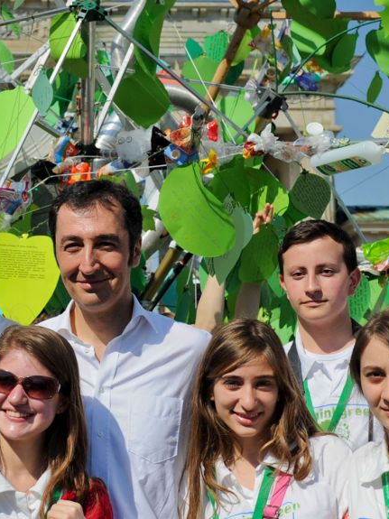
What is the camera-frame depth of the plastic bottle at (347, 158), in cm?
471.1
